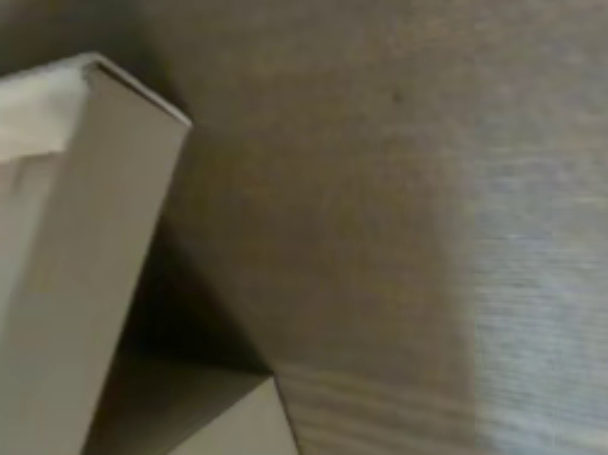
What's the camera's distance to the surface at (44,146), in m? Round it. 0.33 m
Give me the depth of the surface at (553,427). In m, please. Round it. 0.22 m
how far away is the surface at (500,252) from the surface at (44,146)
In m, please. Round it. 0.20 m
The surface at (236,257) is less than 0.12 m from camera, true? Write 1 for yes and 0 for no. 0
